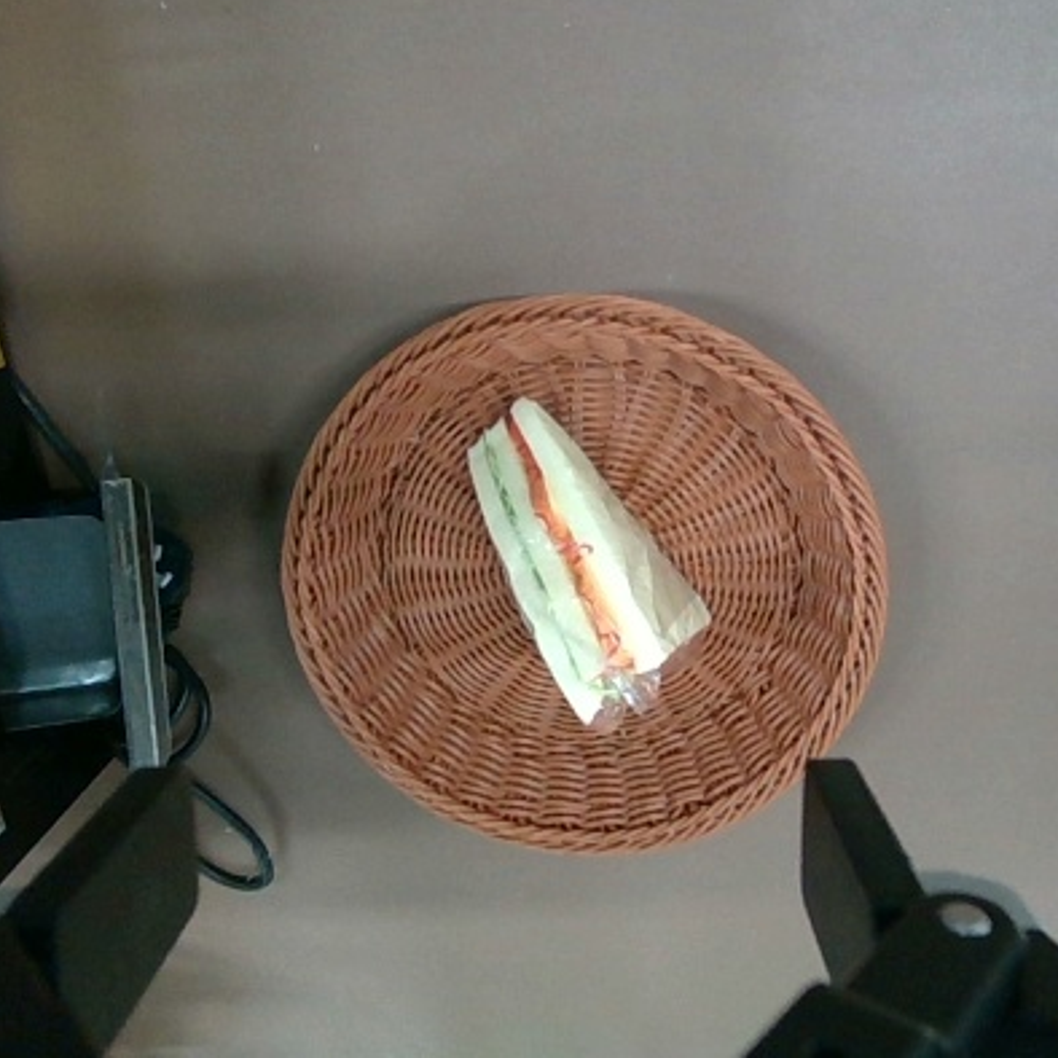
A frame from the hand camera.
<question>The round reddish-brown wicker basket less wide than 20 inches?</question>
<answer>Yes.</answer>
